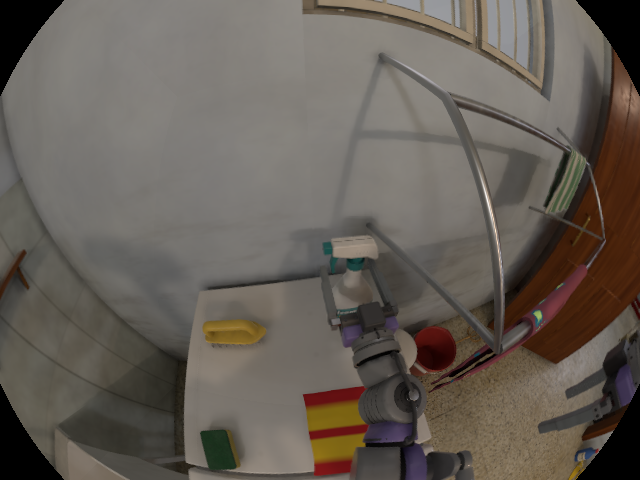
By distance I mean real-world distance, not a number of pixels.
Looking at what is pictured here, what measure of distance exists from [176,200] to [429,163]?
0.627 meters

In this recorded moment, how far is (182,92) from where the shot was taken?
269mm

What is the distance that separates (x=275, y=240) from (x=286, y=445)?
0.497 meters

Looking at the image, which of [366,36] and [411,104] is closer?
[366,36]

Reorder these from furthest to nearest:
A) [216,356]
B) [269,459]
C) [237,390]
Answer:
[216,356] > [237,390] > [269,459]

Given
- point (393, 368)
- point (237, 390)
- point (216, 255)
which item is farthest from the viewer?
point (216, 255)

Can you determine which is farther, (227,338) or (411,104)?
(227,338)

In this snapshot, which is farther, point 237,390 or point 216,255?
point 216,255

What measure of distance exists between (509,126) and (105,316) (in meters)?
1.772

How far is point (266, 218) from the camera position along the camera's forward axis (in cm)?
49.7

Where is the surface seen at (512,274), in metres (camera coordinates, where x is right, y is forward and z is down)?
(1.490, 1.139, 0.267)

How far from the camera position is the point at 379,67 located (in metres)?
0.303

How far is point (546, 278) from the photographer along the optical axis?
720 mm

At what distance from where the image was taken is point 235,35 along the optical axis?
224mm

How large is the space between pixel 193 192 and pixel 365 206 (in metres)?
0.418

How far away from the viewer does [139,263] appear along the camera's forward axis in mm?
507

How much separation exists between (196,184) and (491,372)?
74.56 inches

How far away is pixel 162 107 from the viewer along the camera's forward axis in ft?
0.899

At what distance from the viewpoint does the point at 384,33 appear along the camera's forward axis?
0.252 m

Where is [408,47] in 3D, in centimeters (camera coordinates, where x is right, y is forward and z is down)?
(17.8, 27.1, -38.6)

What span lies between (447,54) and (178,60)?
1.802 ft

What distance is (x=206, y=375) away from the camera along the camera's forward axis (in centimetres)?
38.9

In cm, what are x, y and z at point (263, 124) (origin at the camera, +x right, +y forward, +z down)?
(-10.8, 35.3, -22.1)
